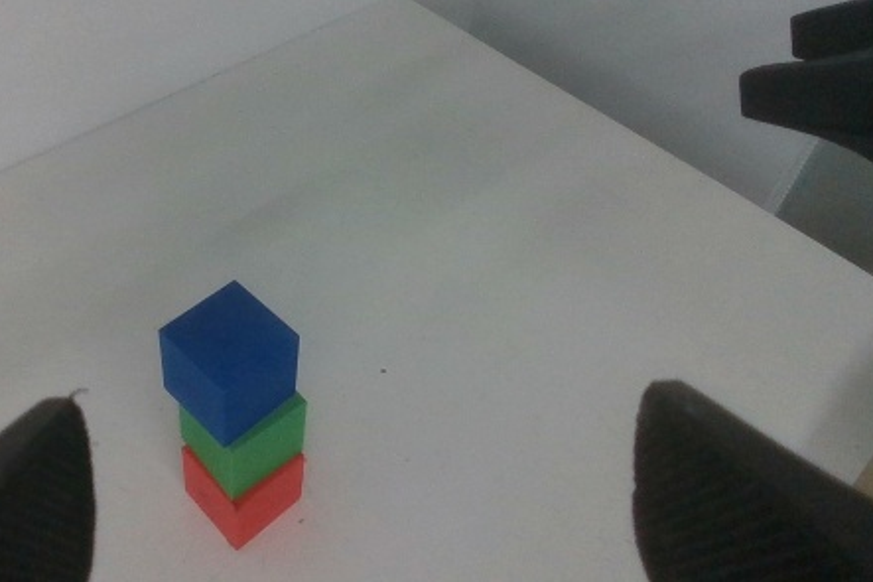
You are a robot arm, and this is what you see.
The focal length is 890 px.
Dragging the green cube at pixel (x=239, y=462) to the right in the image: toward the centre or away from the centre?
toward the centre
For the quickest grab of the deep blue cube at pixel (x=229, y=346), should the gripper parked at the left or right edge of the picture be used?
left
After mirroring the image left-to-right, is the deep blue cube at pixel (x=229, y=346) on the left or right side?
right
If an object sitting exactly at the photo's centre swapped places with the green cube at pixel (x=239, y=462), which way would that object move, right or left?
left
